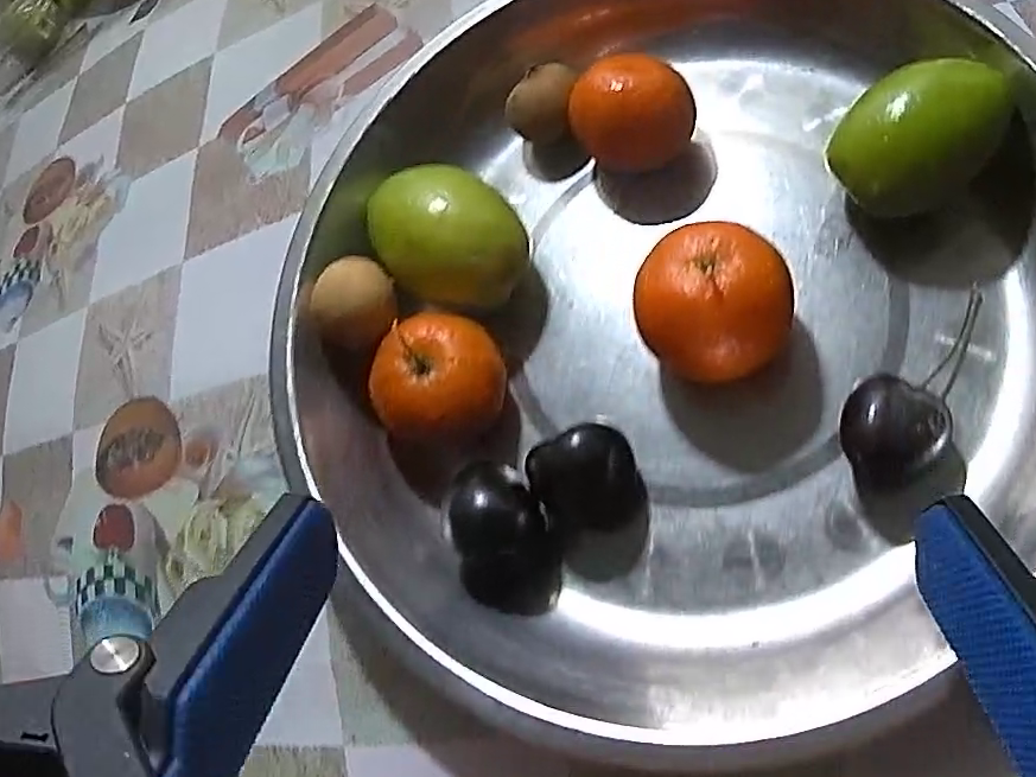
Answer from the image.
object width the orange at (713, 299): 38 mm.
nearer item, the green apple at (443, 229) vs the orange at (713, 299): The orange.
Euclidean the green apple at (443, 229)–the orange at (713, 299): 77 mm.
